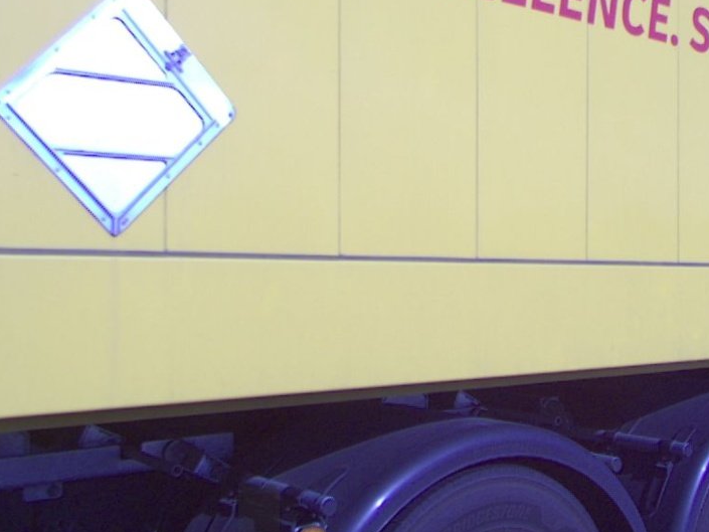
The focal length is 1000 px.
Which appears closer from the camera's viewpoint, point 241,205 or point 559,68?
point 241,205

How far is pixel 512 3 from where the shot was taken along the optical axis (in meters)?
2.53

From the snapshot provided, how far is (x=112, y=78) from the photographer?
196 cm

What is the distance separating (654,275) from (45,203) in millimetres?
1710

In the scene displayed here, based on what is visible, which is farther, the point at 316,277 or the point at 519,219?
the point at 519,219

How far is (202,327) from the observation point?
204cm

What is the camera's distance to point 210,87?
205 centimetres

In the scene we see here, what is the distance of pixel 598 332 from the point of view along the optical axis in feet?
8.89

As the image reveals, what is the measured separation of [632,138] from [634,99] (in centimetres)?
11

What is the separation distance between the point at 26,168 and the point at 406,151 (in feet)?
2.81

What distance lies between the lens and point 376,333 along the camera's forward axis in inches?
89.7

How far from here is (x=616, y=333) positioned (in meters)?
2.75

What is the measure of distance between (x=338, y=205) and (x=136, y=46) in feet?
1.79

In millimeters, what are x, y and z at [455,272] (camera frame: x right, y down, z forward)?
(251, 13, 2442)

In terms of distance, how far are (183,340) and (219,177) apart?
33 cm

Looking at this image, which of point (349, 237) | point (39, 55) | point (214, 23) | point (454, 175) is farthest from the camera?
point (454, 175)

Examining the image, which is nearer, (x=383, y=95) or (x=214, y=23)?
(x=214, y=23)

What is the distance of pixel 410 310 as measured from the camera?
2346 mm

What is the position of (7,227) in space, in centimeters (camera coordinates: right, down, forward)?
(-61, -6, 185)

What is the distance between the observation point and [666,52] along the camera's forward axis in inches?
113

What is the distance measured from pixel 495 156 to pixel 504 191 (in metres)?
0.09

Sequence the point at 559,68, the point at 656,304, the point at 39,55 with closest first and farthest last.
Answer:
the point at 39,55
the point at 559,68
the point at 656,304

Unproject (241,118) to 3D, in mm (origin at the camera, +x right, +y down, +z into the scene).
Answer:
(-229, -298, 2128)
